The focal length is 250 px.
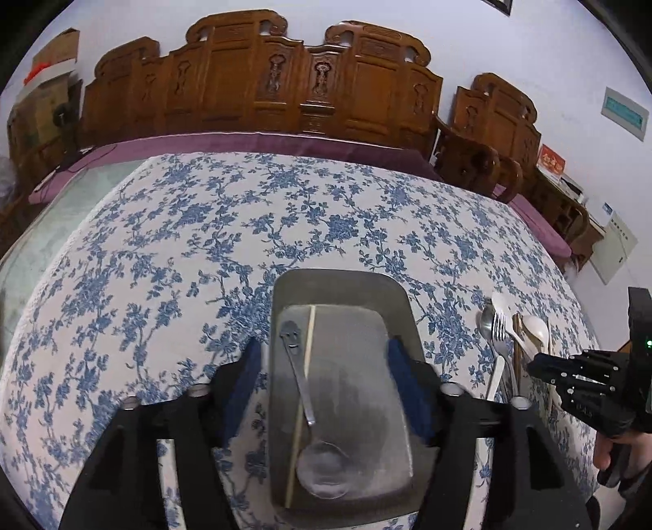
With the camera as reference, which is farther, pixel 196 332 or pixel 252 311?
pixel 252 311

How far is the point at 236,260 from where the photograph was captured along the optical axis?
291 mm

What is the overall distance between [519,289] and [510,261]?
7.9cm

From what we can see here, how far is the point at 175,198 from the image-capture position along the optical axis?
1.196ft

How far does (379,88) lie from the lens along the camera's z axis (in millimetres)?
916

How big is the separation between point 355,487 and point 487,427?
0.487 feet

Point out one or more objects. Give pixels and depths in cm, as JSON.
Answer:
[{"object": "metal spoon", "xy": [304, 383], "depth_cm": 20.5}, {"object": "grey tray", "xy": [338, 285], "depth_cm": 24.5}, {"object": "tabletop", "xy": [163, 244], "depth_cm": 29.0}]

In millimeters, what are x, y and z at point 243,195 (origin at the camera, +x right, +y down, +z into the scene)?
(-139, -139, 393)

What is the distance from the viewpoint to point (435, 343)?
25.6 centimetres

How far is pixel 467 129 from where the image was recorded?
1019 millimetres

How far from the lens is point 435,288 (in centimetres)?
31.1

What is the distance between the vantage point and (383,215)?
413 mm

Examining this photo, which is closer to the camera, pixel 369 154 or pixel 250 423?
pixel 250 423

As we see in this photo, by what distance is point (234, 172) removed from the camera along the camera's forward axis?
1.466 ft

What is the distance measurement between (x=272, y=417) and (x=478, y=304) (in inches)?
11.83

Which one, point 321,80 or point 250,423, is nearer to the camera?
point 250,423

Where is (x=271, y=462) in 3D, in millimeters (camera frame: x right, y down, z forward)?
(-43, 143, 153)

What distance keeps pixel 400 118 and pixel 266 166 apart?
0.890m
